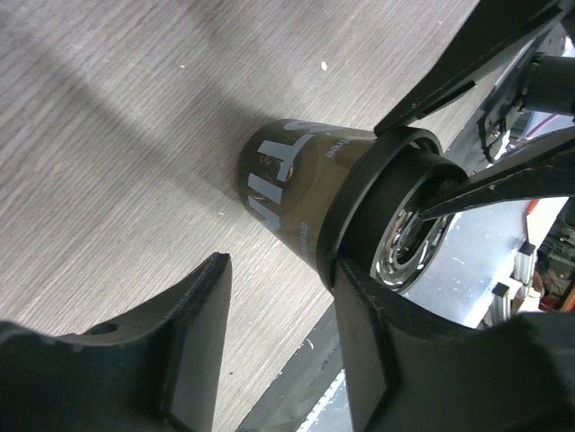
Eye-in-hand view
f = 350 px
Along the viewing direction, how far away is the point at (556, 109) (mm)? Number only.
406
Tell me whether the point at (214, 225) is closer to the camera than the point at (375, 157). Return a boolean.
False
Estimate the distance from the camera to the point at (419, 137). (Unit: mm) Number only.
147
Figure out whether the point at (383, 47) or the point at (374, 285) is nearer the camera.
point at (374, 285)
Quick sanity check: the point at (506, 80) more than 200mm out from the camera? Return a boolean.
True
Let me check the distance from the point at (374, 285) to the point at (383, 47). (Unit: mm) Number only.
213
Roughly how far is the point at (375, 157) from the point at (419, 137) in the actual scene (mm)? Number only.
27
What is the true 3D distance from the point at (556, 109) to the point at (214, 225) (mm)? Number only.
425
